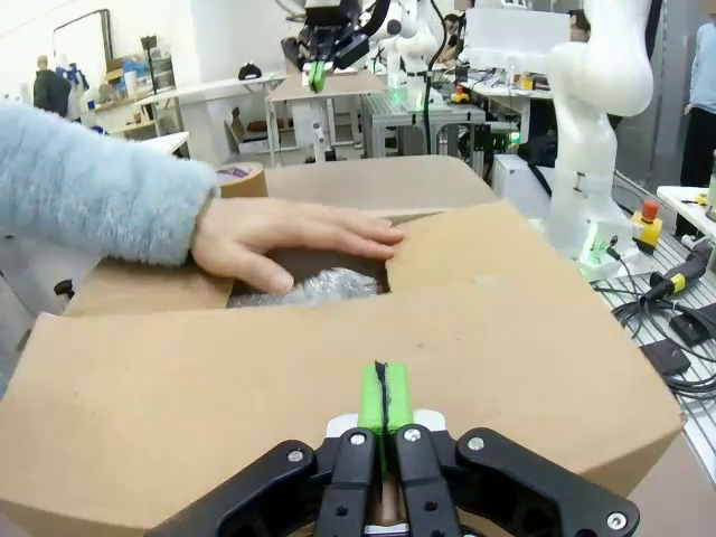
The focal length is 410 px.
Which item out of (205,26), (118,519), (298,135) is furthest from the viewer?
(298,135)

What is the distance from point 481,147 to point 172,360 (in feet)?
7.61

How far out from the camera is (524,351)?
18.4 cm

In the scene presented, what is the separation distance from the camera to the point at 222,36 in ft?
10.74

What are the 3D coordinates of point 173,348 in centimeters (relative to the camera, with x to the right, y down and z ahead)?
(-8.9, 3.7, 18.4)

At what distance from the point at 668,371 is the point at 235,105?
4310 mm

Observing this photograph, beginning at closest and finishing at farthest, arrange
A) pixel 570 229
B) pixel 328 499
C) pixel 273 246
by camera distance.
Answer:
1. pixel 328 499
2. pixel 273 246
3. pixel 570 229

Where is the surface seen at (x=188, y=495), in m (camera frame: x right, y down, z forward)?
(-0.060, 0.080, 0.123)

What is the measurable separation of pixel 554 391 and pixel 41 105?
502.0cm

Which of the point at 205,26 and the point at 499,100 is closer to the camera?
the point at 499,100

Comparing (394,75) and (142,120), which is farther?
(142,120)

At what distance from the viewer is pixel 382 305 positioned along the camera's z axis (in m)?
0.22

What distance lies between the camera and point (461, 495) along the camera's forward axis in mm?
95

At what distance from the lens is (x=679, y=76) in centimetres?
218.8

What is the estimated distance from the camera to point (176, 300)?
0.26 meters

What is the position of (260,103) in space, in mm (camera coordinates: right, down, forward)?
(-1112, -1982, 4354)

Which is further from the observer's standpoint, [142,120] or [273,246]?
[142,120]

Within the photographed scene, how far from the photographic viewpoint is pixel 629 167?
3228 millimetres

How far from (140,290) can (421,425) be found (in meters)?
0.24

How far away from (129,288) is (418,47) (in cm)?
204.0

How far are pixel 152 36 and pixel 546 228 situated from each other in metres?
5.20

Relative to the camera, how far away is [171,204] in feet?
0.88

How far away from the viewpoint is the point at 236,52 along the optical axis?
11.898ft
